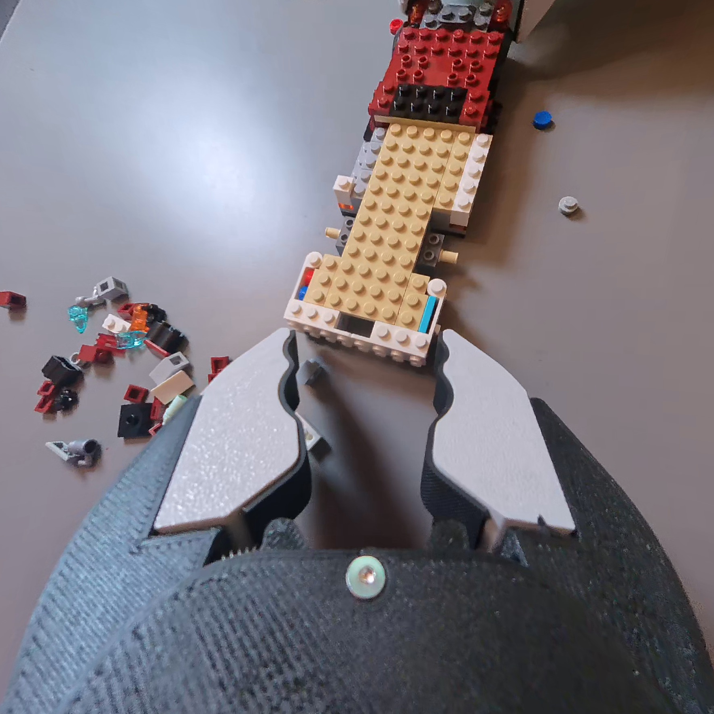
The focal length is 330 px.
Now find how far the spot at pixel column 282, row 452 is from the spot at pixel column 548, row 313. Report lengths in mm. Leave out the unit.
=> 128
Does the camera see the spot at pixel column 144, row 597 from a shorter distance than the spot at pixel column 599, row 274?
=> yes
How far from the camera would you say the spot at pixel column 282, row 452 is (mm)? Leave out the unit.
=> 75
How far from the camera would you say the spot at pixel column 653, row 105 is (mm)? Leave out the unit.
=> 151
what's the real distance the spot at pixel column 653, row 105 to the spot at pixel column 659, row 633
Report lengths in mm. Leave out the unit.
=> 217
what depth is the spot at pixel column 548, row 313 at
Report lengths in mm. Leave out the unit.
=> 141
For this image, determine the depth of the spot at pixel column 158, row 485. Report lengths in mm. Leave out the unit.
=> 68
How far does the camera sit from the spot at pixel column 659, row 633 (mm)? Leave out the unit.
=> 46
